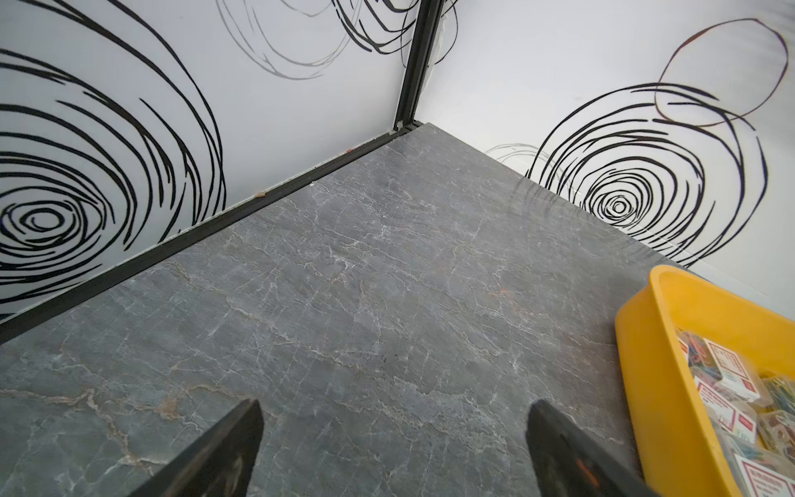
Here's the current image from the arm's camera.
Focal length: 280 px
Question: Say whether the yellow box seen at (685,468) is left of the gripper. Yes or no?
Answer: no

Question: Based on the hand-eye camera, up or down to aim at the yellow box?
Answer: down

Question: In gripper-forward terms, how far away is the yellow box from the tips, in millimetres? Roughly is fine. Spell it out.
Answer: forty millimetres

